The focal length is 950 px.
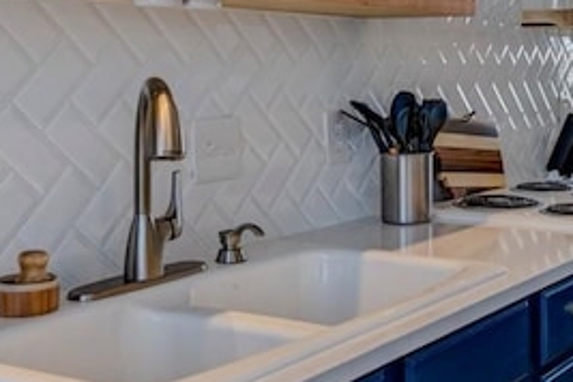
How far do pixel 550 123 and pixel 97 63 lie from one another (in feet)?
6.32

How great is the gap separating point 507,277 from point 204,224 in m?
0.62

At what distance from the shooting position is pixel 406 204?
2269mm

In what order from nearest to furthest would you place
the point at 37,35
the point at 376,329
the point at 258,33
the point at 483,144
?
the point at 376,329 → the point at 37,35 → the point at 258,33 → the point at 483,144

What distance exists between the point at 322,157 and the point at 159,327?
76cm

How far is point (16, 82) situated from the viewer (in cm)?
161

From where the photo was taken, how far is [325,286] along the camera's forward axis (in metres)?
1.99

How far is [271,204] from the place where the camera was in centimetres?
212

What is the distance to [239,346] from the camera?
58.2 inches

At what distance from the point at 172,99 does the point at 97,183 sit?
0.20 m

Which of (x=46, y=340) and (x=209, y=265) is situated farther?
(x=209, y=265)

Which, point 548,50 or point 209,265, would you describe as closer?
point 209,265

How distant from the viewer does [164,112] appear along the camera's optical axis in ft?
5.50

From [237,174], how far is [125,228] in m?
0.30

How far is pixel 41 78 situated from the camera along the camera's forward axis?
5.41 feet

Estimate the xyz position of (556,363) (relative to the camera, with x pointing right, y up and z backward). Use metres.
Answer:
(0.53, -0.34, -1.86)

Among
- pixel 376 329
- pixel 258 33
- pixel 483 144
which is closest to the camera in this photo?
pixel 376 329

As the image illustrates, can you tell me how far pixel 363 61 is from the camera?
91.9 inches

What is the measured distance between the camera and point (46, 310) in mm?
1546

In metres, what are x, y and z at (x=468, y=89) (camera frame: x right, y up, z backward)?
(0.53, 0.30, -2.73)

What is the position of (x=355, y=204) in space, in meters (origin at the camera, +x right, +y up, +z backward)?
(0.17, -0.03, -2.36)

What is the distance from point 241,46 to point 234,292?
0.52 metres

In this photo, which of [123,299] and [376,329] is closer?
[376,329]
